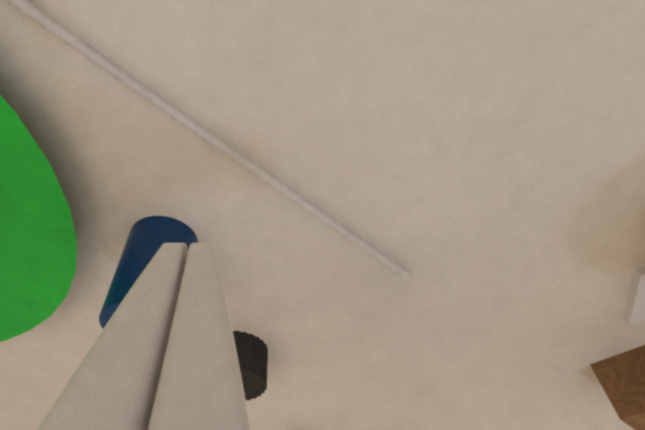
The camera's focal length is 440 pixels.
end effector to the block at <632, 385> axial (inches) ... 1.8
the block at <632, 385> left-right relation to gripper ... right
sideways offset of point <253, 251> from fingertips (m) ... 0.012 to the right
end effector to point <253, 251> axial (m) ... 0.067
